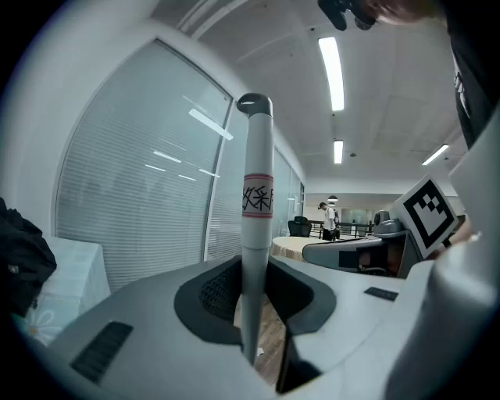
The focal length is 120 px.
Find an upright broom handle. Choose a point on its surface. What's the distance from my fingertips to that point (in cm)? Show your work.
Where the fingertips would meet: pixel (258, 253), depth ≈ 11.0 cm
Upright broom handle: pixel (255, 226), depth ≈ 7.8 cm
Forward = object depth − fingertip depth = 7.8 − 11.0 = -3.2 cm
Right of the fingertips ≈ -0.5 cm
Down from the fingertips ≈ -3.5 cm
Total distance = √(forward² + right² + down²) = √((-3.2)² + (-0.5)² + (-3.5)²) = 4.8 cm
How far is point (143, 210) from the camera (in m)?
0.599
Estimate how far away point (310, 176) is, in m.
4.149
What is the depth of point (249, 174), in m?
0.079
